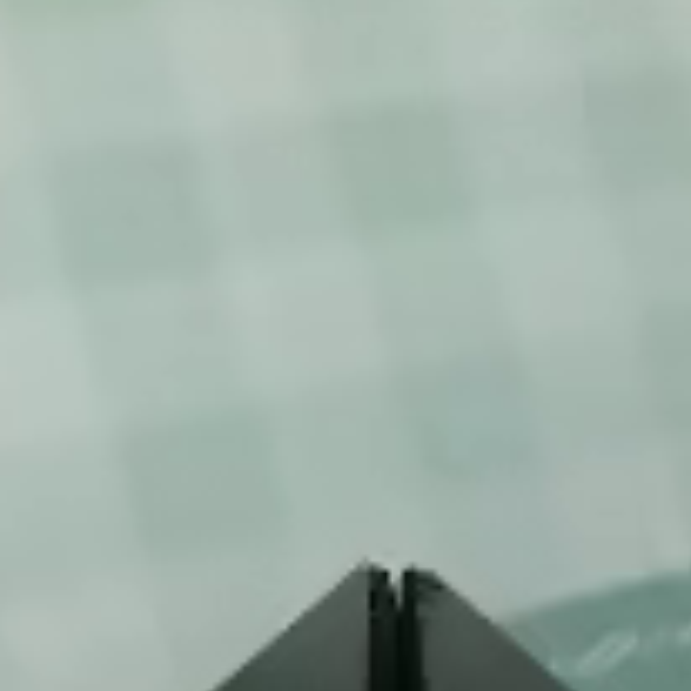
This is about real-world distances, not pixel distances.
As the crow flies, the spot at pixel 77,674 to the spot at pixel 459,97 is 18.5 centimetres.
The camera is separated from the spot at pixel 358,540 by 41.7 centimetres.
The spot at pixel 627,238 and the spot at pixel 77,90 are 15.6 centimetres apart.
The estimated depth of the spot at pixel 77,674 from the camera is 39.2 centimetres.
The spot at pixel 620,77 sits 45.9 centimetres from the camera.
